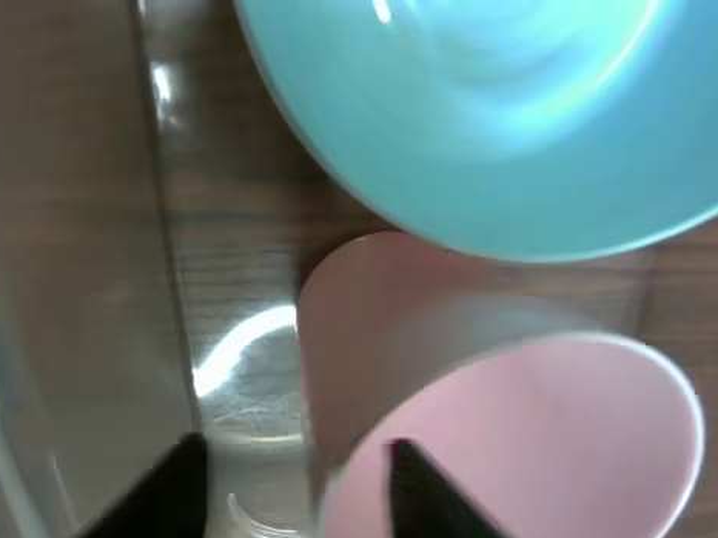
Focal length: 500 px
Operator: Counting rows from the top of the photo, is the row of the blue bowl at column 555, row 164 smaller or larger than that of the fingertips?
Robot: Smaller.
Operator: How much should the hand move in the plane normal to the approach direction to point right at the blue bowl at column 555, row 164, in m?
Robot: 0.062 m right, 0.044 m up.
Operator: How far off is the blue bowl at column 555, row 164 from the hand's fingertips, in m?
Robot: Roughly 0.091 m.
